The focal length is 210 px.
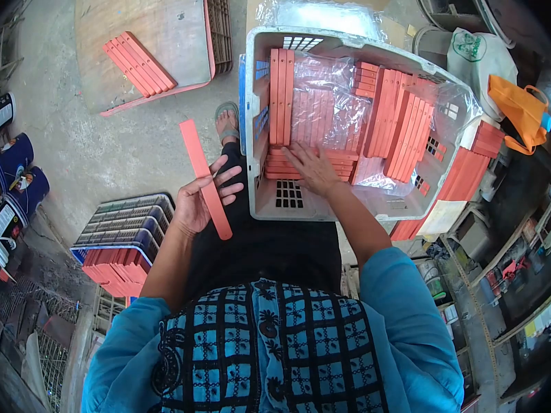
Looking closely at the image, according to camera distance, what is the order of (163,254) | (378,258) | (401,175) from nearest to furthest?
(378,258)
(163,254)
(401,175)

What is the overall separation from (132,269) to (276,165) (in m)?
0.714

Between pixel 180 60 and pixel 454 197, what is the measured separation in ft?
3.367

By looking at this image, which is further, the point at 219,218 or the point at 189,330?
the point at 219,218

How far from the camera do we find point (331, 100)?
43.2 centimetres

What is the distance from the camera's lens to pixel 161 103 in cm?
72.5

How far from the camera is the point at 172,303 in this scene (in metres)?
0.294

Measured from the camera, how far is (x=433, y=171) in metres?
0.454

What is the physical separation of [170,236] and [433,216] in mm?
924

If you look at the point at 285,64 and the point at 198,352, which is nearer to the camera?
the point at 198,352

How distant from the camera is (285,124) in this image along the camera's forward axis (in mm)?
451

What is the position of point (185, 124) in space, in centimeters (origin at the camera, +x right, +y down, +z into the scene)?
(-14.9, -13.7, 31.1)

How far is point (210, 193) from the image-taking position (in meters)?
0.360

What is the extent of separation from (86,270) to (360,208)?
1212mm

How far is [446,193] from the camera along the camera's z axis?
59.4 cm

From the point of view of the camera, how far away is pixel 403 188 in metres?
0.537

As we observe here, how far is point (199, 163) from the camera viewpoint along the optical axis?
33.6 cm

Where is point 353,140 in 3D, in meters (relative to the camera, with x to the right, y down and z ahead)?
(0.203, -0.171, 0.503)

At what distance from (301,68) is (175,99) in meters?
0.588

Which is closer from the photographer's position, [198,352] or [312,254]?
[198,352]

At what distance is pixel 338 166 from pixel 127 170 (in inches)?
39.36

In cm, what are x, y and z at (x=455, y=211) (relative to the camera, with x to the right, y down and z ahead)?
(82.3, 1.6, 70.6)

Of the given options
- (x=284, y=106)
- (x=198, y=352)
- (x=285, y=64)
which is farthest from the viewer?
(x=284, y=106)
